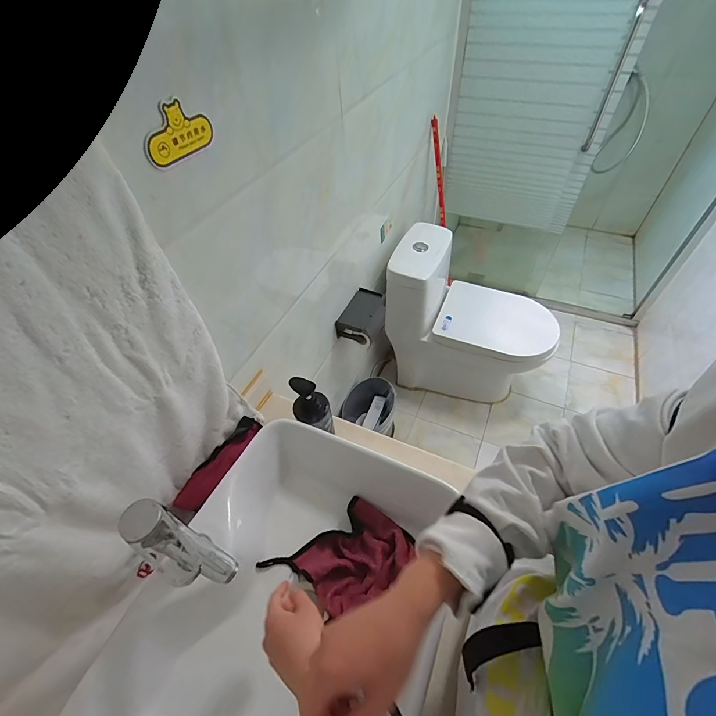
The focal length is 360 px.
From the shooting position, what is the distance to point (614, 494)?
0.805 feet

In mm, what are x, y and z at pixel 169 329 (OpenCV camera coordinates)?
(-254, -38, 485)

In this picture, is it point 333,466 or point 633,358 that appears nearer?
point 333,466

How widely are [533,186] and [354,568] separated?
176.5cm

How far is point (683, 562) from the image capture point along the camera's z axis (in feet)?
0.702

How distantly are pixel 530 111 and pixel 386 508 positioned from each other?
1.602 m

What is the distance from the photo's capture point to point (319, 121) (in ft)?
2.755

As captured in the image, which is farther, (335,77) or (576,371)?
(576,371)

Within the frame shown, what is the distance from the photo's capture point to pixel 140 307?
0.441 metres

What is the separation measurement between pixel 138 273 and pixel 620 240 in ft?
9.013

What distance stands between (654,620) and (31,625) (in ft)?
2.124

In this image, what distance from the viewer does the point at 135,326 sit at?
0.442 metres

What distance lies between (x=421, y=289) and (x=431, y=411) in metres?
0.604

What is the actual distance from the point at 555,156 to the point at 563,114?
15.0cm

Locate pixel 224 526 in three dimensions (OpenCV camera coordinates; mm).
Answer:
(-205, 258, 551)

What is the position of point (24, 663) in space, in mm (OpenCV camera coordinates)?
(-425, 390, 458)

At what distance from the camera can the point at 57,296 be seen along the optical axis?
1.170 feet

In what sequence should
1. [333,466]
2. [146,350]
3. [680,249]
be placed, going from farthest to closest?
[680,249], [333,466], [146,350]

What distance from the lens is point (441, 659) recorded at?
538mm

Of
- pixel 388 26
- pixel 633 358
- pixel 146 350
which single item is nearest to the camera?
pixel 146 350

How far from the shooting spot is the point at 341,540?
58.7 centimetres

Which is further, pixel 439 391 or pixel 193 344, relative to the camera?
pixel 439 391

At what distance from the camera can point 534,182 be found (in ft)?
5.359
